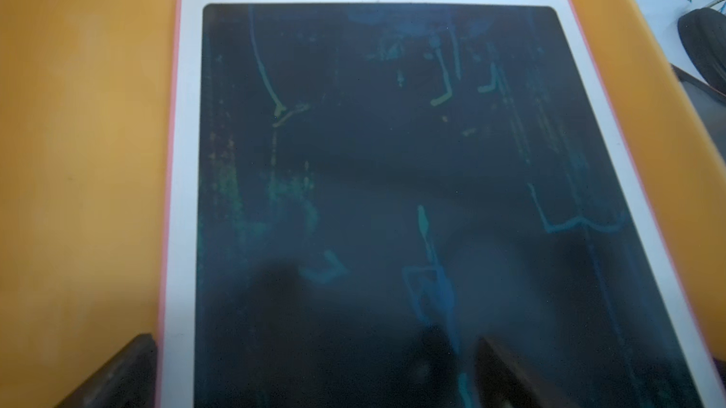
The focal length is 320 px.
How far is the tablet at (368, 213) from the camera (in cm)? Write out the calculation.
True size ≈ 17.3 cm
Edge pixels: (167, 213), (652, 213)
Size in pixels = 652 − 167 = 485 px
Depth = focal length × true size / size in pixels = 320 × 17.3 / 485 = 11.4 cm
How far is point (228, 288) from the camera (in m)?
0.098
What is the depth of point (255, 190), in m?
0.108
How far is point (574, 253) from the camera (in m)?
0.113
